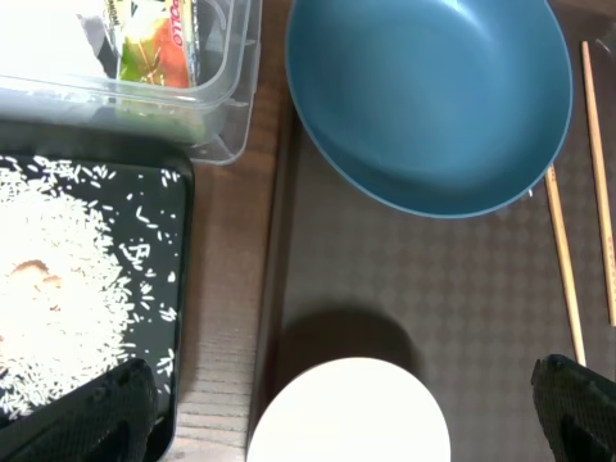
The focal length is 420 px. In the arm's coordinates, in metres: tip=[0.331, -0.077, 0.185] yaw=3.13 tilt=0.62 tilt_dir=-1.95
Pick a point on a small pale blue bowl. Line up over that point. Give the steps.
Small pale blue bowl: at (431, 78)
Spot straight below the gripper: (270, 313)
Offset right in the picture ≈ 0.117 m
Offset up in the picture ≈ 0.176 m
Picture right, in the arm's axes = (cos(yaw), sin(yaw)) = (cos(3.13), sin(3.13)) = (-1.000, 0.012)
Picture up, in the arm's axes = (-sin(yaw), cos(yaw)) = (-0.012, -1.000)
Move = offset right × picture right + offset up × picture up = 0.117 × (-1.000, 0.012) + 0.176 × (-0.012, -1.000) = (-0.119, -0.175) m
Target = tip + move = (0.331, -0.077) + (-0.119, -0.175) = (0.212, -0.252) m
Length of the move = √((-0.119)² + (-0.175)²) = 0.212 m
Lined up to begin with (within 0.02 m)? 0.212 ≥ 0.02, so no
